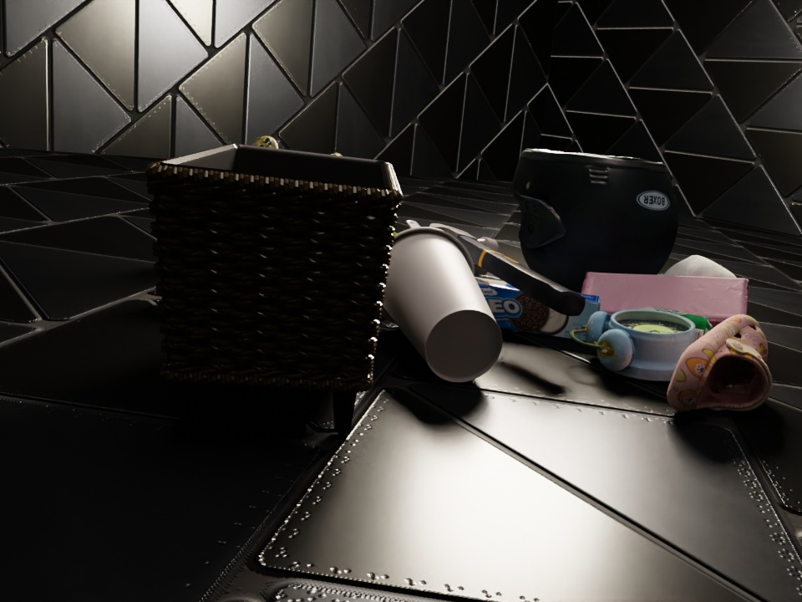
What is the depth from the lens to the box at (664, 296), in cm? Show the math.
Edges: (581, 293), (747, 300)
Real span parallel to the image plane ≈ 23.4 cm
Span in the image = √((747 - 581)² + (300 - 293)²) = 166 px
Focal length ≈ 770 px
Distance from the camera = focal length · real span / span in the image = 770 · 23.4 / 166 = 108.5 cm
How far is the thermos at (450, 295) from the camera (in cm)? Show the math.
Edges: (404, 230), (472, 380)
Real span parallel to the image plane ≈ 18.7 cm
Span in the image = √((472 - 404)² + (380 - 230)²) = 165 px
Distance from the camera = focal length · real span / span in the image = 770 · 18.7 / 165 = 87.3 cm
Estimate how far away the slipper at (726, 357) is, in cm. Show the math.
Edges: (669, 382), (772, 382)
Real span parallel to the image plane ≈ 10.9 cm
Span in the image = 772 - 669 = 103 px
Distance from the camera = focal length · real span / span in the image = 770 · 10.9 / 103 = 81.5 cm
